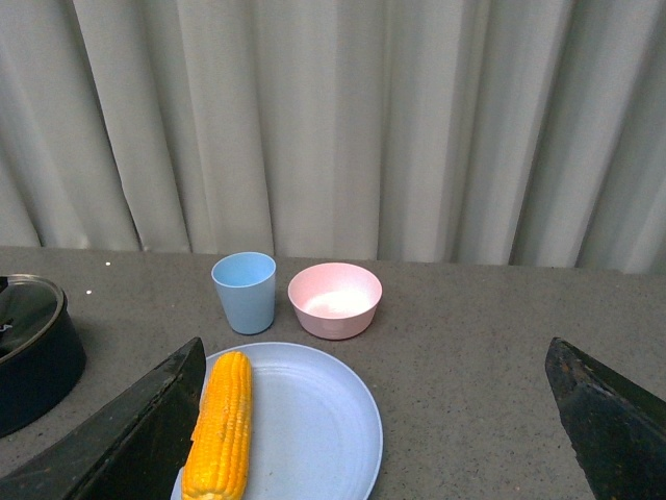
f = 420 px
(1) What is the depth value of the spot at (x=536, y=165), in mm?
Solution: 618 mm.
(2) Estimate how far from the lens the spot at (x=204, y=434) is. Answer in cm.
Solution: 34 cm.
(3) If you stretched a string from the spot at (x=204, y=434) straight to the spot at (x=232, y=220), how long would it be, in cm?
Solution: 38 cm.
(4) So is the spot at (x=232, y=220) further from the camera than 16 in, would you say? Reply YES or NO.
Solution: YES.
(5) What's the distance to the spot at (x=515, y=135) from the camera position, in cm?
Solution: 57 cm.
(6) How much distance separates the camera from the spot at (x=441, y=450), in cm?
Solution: 39 cm.
